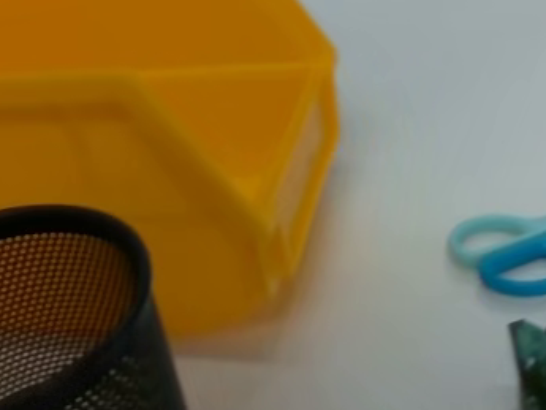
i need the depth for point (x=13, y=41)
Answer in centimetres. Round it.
Around 44 centimetres.
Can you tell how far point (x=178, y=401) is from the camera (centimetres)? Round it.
The depth is 25 centimetres.
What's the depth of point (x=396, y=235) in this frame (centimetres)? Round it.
It's about 40 centimetres away.
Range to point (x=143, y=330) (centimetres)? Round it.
22 centimetres.
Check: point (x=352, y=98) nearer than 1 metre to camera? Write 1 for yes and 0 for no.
1
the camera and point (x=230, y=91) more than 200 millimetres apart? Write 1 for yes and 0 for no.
1
